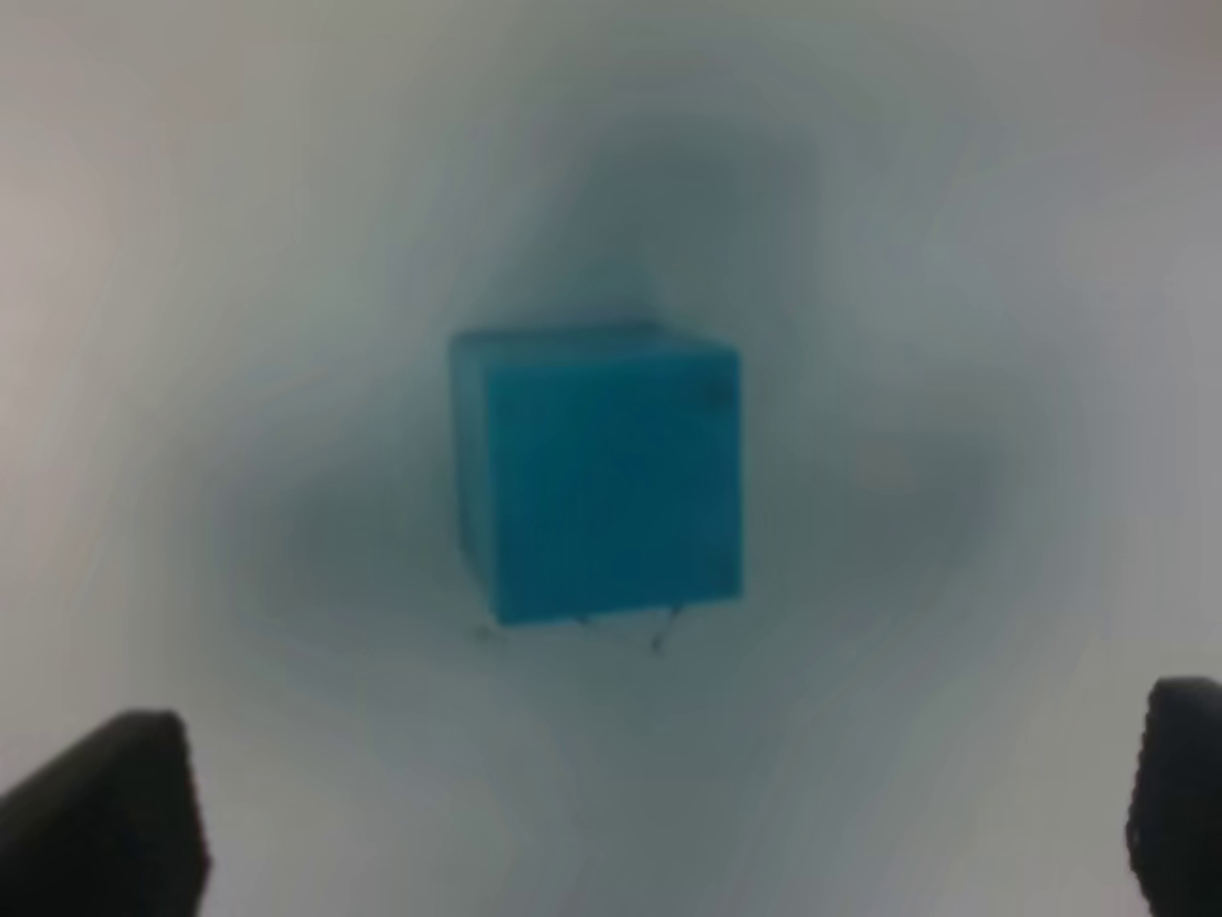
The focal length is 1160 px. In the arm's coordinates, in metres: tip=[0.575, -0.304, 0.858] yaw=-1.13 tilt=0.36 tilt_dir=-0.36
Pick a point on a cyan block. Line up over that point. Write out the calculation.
Cyan block: at (596, 472)
Where the gripper would land: (522, 610)
Error right in the picture ~ 0.011 m
Error up in the picture ~ 0.020 m
Picture right, in the arm's axes = (cos(yaw), sin(yaw)) = (cos(-1.13), sin(-1.13)) = (0.427, -0.904)
Picture up, in the arm's axes = (-sin(yaw), cos(yaw)) = (0.904, 0.427)
Move = error right * picture right + error up * picture up = 0.011 * (0.427, -0.904) + 0.020 * (0.904, 0.427) = (0.023, -0.001) m
Target = tip + move = (0.575, -0.304) + (0.023, -0.001) = (0.598, -0.305) m
Length of the move = sqrt(0.023**2 + (-0.001)**2) = 0.023 m
Lined up before moving (within 0.02 m)? 0.023 >= 0.02, so no
